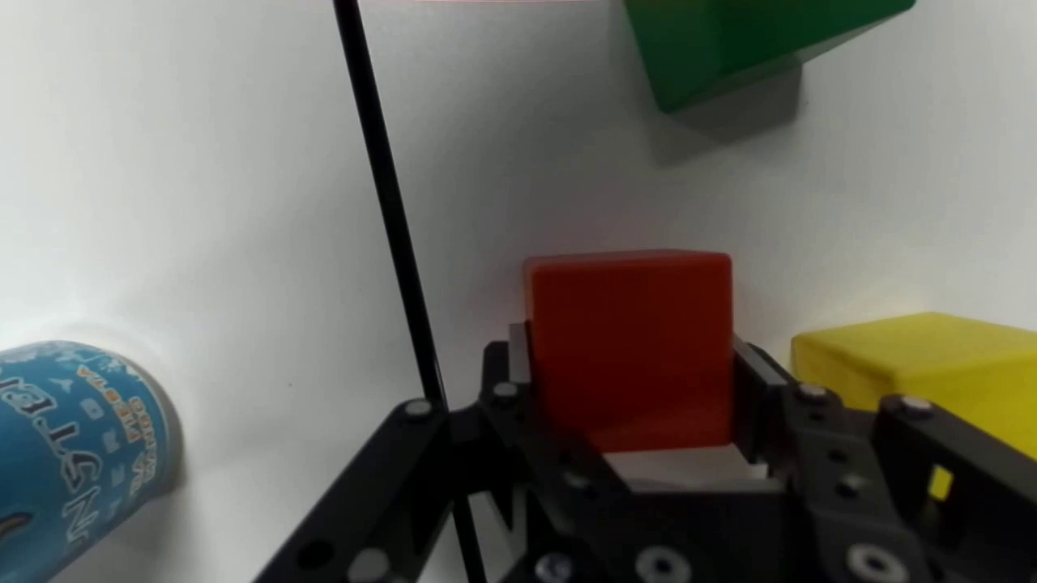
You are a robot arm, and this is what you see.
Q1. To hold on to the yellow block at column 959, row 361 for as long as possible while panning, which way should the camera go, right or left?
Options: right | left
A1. right

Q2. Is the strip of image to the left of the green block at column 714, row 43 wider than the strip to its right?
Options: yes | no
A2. yes

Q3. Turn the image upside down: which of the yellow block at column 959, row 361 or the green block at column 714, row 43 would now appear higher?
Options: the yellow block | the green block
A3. the yellow block

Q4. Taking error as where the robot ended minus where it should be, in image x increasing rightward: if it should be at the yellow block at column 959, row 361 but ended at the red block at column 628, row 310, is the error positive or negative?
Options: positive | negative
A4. negative

